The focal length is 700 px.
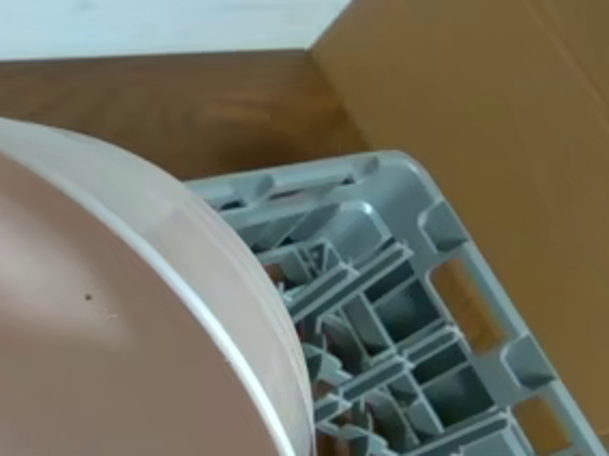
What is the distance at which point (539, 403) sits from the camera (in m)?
0.407

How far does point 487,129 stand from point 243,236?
0.250 m

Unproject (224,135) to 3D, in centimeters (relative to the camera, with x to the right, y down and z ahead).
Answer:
(-5.8, -6.6, 50.5)

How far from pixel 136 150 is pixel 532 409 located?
292 mm

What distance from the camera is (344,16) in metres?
0.599

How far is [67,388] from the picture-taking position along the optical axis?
0.457 feet

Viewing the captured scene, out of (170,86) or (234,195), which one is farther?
(170,86)

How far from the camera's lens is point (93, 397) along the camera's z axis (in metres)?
0.138

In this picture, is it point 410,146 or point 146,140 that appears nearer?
point 146,140

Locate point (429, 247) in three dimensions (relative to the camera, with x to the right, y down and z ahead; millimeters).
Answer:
(78, 12, 435)

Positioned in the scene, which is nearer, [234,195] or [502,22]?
[234,195]

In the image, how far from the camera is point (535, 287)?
0.544m

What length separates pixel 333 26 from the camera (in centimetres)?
60.7

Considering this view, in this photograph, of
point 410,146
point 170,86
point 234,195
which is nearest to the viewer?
point 234,195

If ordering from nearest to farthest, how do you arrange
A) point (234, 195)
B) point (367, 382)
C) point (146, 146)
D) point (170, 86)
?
1. point (234, 195)
2. point (367, 382)
3. point (146, 146)
4. point (170, 86)

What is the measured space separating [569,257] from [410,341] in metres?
0.160

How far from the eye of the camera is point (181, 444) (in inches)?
5.17

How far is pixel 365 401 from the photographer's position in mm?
419

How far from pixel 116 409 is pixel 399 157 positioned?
31.4 centimetres

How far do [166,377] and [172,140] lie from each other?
1.169 feet

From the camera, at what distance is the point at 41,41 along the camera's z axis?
41.9 cm

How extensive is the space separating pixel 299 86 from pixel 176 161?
173mm

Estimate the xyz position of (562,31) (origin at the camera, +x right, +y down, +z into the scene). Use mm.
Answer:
(181, -138, 498)
